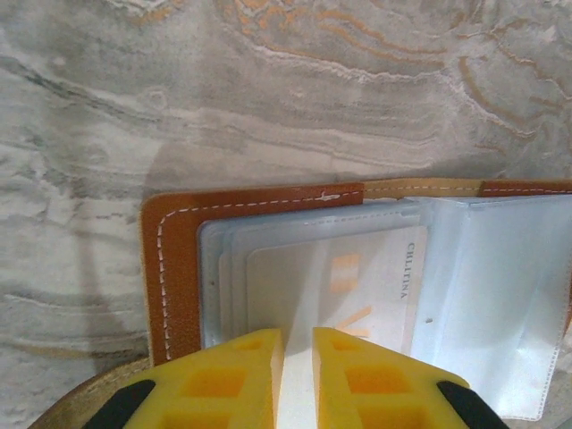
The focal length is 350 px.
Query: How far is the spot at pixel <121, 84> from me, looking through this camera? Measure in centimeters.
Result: I'd say 6.7 centimeters.
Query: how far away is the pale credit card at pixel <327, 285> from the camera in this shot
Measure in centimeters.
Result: 9.4 centimeters from the camera.
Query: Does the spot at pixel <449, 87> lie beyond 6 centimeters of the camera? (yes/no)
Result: yes
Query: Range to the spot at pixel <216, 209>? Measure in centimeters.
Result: Estimated at 8.0 centimeters.
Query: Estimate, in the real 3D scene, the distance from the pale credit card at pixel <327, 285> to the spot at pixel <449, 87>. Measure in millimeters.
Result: My estimate is 69 millimeters.
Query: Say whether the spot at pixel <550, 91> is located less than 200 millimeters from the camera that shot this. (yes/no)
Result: yes
